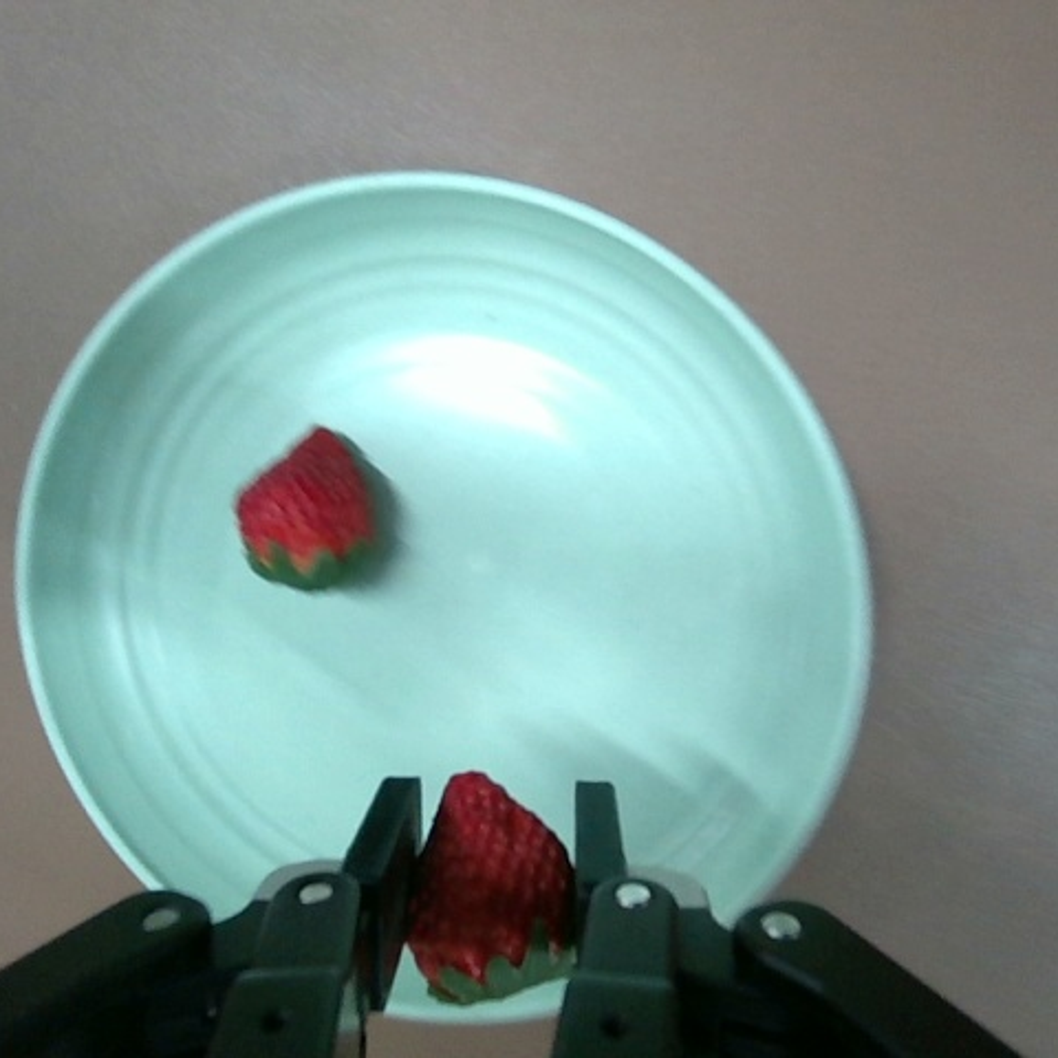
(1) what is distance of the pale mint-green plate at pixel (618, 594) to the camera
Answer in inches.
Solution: 8.3 inches
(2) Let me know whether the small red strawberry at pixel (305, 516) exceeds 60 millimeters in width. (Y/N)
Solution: N
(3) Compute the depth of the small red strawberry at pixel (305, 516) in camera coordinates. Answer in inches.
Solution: 7.5 inches
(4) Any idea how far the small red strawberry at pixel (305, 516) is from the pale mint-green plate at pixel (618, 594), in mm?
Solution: 77 millimeters
